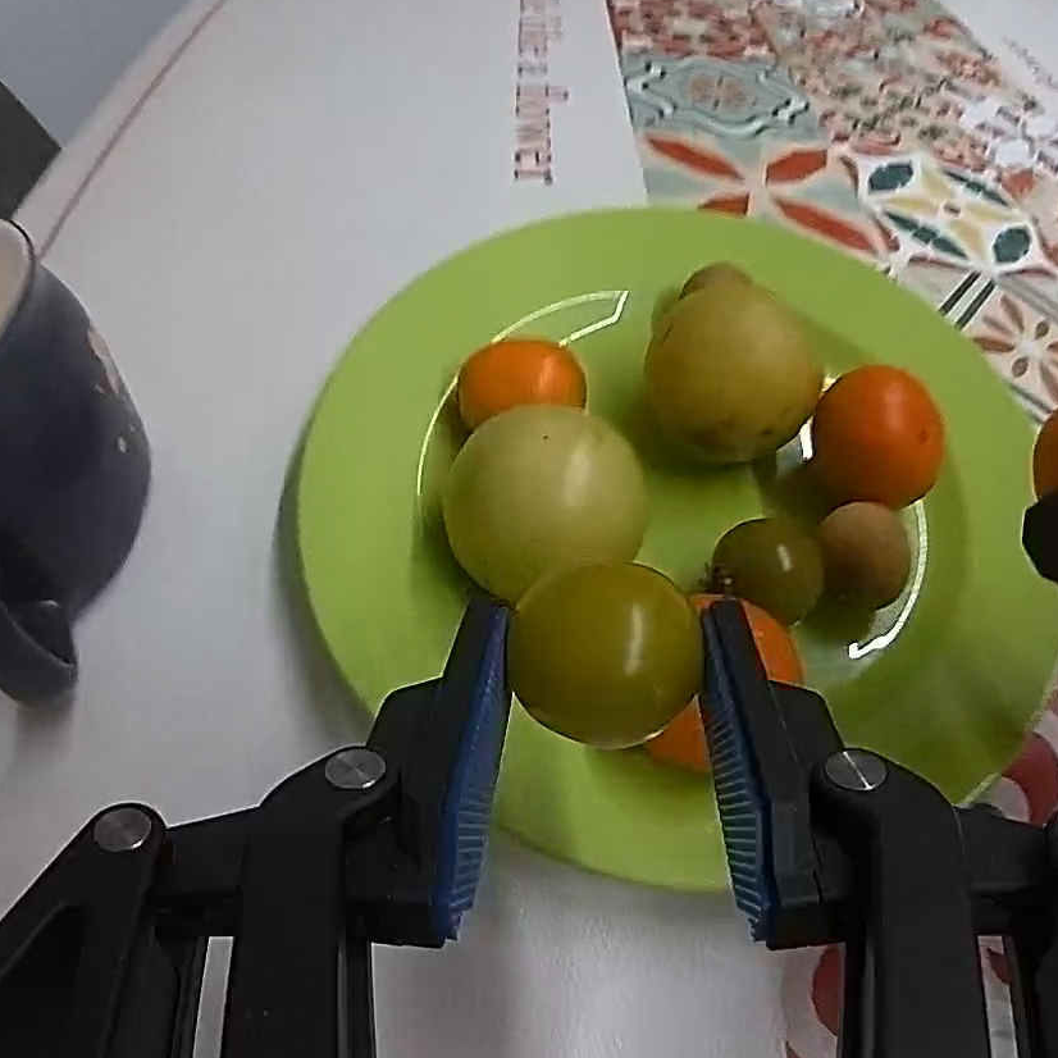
Which way, leftward or rightward in the camera's view, must the pale green tomato at pixel 542,497 be slid to knock into the small dark green fruit at pixel 767,566?
[a] rightward
[b] leftward
a
From the camera's view, which side of the pale green tomato at pixel 542,497 should you push, left or right, to slide it toward the yellow-green pear?
[a] left
[b] right
a
